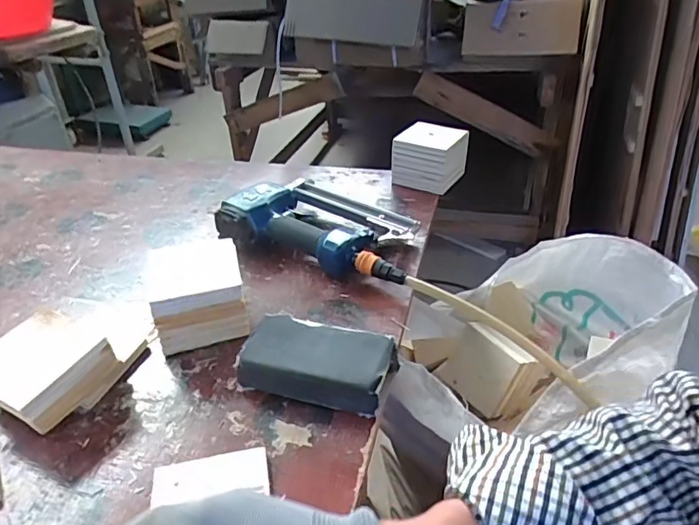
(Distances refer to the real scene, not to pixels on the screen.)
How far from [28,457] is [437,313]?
481 millimetres

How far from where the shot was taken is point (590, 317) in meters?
0.757

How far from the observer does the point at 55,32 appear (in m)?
1.485

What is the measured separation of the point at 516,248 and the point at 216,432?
1.390 metres

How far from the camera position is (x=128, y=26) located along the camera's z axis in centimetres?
233.6

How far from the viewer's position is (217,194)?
0.807 meters

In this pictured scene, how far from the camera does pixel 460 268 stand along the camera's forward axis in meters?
1.673

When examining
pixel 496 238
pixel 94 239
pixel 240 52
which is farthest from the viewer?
pixel 496 238

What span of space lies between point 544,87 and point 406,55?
371mm

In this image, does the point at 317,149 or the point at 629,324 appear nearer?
the point at 629,324

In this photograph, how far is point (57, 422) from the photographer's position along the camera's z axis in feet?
1.520

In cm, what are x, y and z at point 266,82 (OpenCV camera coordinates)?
(-24.9, -53.8, 157.1)

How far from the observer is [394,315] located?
0.573m

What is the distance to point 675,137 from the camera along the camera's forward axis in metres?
1.396

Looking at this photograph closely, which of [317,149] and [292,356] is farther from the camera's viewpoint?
[317,149]

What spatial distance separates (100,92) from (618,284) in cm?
197.9

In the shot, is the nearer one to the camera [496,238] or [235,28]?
[235,28]

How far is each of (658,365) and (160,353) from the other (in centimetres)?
54.6

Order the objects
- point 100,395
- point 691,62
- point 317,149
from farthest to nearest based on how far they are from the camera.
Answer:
point 317,149, point 691,62, point 100,395

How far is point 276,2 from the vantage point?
1389mm

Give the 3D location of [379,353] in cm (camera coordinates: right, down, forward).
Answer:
(2.7, 8.2, 47.6)

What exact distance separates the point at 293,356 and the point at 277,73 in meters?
1.225

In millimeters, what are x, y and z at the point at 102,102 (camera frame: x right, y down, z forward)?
(-970, -630, 2060)
